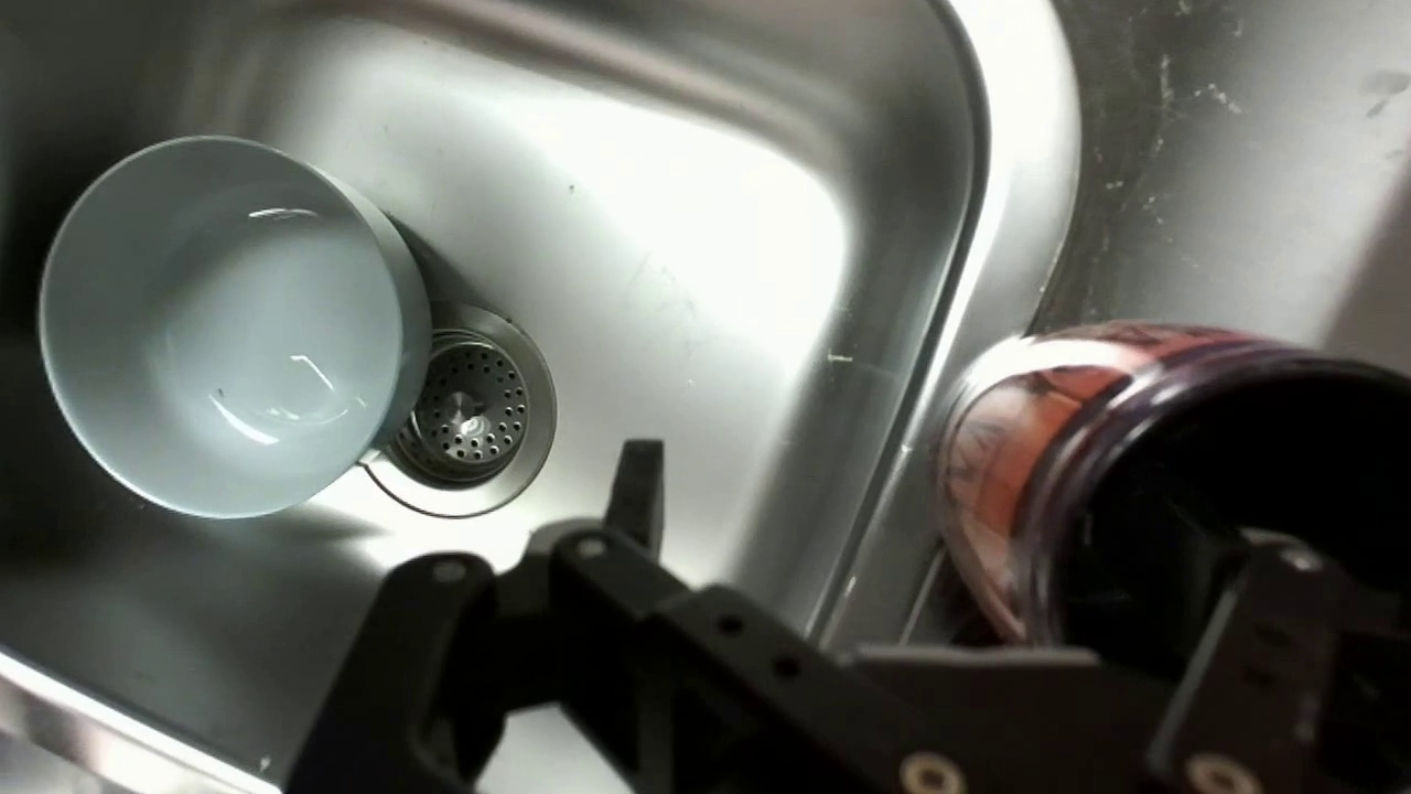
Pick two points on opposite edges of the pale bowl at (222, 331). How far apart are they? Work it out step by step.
Real span ≈ 17.8 cm
Edges: (75, 434), (378, 209)
Apparent span = √((378 - 75)² + (434 - 209)²) = 377 px
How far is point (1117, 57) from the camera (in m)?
0.251
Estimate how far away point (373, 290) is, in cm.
43.5
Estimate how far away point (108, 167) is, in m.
0.416
